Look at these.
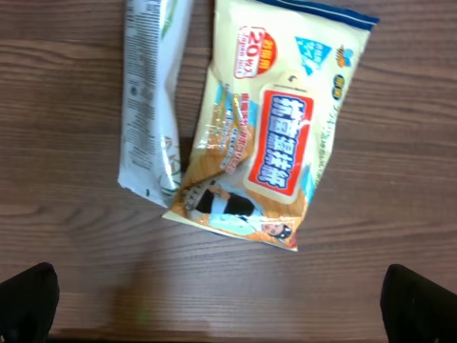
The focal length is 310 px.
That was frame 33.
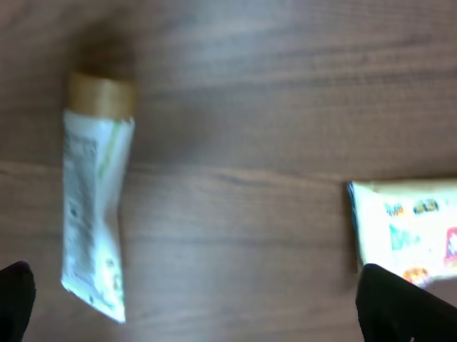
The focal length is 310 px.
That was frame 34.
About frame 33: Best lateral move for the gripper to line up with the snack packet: left.
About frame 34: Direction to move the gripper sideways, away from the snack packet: left.
